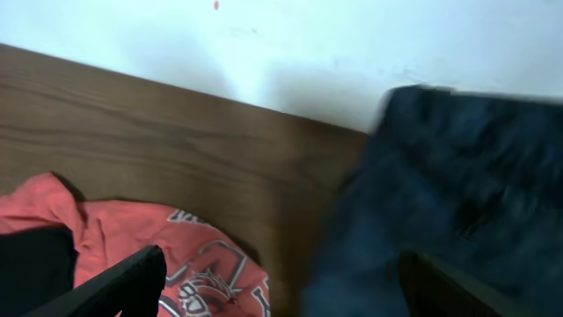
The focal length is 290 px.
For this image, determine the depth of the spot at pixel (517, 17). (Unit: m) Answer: Depth: 0.333 metres.
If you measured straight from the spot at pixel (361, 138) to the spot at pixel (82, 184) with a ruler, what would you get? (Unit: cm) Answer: Just about 44.7 centimetres.
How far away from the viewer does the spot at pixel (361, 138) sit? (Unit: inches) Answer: 21.1 inches.
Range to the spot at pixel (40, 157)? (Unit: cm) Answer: It's 37.4 centimetres away.
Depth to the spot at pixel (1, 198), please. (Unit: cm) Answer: About 33.3 centimetres from the camera.
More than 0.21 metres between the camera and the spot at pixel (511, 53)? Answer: yes
